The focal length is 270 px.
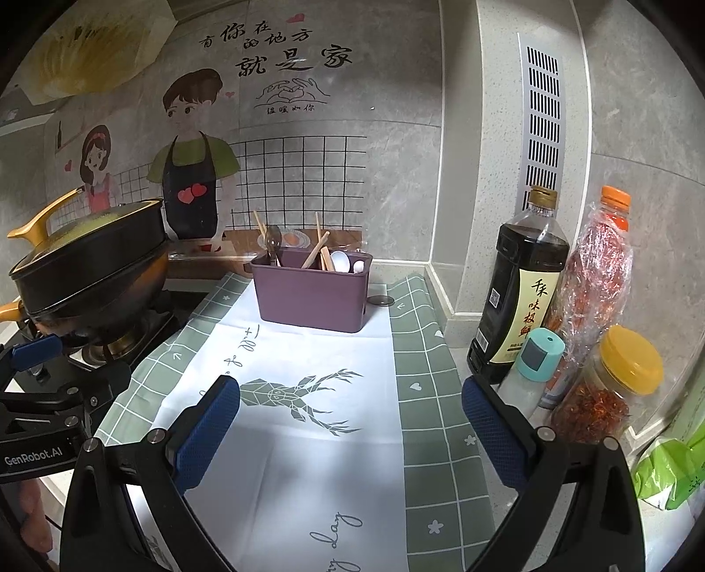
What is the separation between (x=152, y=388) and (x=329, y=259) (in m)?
0.344

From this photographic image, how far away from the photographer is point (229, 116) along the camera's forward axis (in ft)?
1.395

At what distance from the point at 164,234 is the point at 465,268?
0.466 m

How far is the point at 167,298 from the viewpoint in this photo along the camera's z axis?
0.443m

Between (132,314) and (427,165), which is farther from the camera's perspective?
(427,165)

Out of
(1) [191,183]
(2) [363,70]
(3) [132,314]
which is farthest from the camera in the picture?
(1) [191,183]

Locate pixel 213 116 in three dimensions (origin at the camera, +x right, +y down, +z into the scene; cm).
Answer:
(-29.0, -38.4, 42.3)

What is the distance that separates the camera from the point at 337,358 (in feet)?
1.271

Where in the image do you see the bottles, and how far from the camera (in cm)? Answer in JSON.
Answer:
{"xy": [520, 286], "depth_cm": 26.1}

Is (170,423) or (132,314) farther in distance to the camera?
(132,314)

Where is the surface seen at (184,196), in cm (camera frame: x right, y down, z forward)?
(-38.8, -23.7, 51.3)

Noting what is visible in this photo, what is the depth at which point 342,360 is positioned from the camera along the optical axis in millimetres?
384

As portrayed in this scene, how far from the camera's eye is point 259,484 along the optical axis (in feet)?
0.693

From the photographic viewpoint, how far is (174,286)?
563mm

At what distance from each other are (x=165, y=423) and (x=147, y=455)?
28.4cm

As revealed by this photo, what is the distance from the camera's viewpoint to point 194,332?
399mm

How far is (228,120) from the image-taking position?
1.409 feet

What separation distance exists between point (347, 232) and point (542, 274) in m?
0.387
